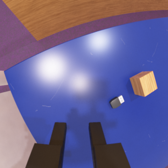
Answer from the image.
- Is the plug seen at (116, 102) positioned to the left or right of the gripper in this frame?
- right
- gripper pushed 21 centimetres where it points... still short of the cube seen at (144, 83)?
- nope
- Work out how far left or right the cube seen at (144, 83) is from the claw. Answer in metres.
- right by 0.133 metres
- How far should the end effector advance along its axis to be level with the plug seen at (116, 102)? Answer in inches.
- about 3.9 inches
